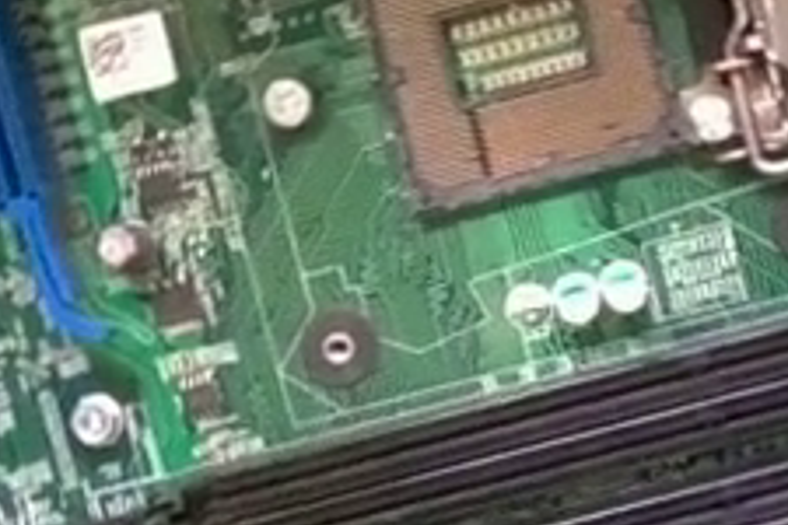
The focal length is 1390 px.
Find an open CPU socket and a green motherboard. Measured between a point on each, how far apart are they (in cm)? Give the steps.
Open CPU socket: at (520, 50), depth ~ 20.9 cm
Green motherboard: at (274, 225), depth ~ 21.1 cm
Gap in the image plane ~ 4.6 cm
Depth gap = 21.1 - 20.9 = 0.2 cm
Straight-line distance = sqrt(gap in the image plane**2 + depth gap**2) = sqrt(4.6**2 + 0.2**2) = 4.6 cm
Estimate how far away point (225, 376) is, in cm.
21.2
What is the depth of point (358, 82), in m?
0.210
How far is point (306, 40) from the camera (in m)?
0.209
